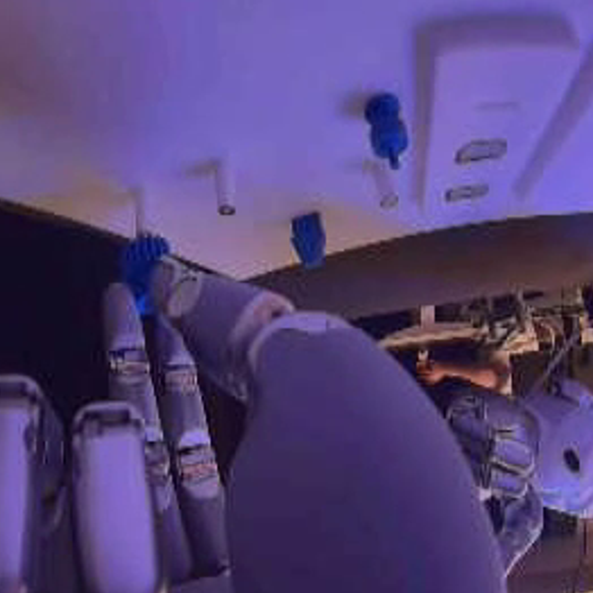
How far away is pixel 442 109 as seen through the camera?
0.10 meters

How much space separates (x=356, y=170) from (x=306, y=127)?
0.04 m

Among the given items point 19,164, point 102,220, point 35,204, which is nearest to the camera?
point 19,164

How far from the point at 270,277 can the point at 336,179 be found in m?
0.16

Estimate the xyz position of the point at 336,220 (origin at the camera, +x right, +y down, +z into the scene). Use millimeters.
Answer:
(26, -41, 206)

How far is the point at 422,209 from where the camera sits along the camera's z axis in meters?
0.19

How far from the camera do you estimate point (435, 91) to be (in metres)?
0.10

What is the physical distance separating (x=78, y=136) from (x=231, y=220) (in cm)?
10.0

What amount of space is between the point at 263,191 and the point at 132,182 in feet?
0.21

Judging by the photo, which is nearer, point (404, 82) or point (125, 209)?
point (404, 82)

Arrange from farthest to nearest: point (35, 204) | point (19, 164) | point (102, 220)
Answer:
point (102, 220), point (35, 204), point (19, 164)

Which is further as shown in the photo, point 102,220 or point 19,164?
point 102,220

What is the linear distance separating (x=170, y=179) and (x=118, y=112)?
1.74 inches

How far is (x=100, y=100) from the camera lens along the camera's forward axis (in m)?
0.08

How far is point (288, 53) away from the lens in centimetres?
8.7

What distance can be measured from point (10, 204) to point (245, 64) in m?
0.11

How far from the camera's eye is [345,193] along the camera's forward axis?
174 mm

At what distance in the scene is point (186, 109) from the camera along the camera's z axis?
0.10 m

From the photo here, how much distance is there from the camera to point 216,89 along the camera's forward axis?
3.69 inches

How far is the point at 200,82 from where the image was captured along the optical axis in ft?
0.29

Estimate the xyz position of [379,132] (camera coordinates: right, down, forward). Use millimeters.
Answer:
(31, -49, 110)

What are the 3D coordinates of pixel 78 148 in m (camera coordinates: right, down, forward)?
(-0.077, -0.050, 0.094)
